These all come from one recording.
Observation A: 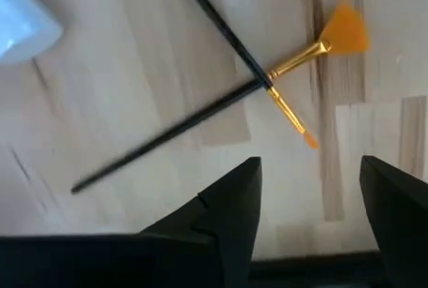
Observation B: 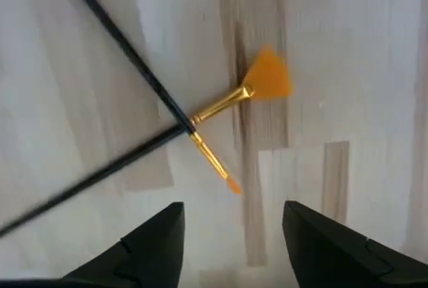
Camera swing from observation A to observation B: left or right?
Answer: Right.
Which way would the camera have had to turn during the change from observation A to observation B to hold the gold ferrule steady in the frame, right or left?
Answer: Left.
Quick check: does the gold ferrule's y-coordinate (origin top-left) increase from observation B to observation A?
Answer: No.
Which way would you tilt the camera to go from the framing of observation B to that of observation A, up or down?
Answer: Down.
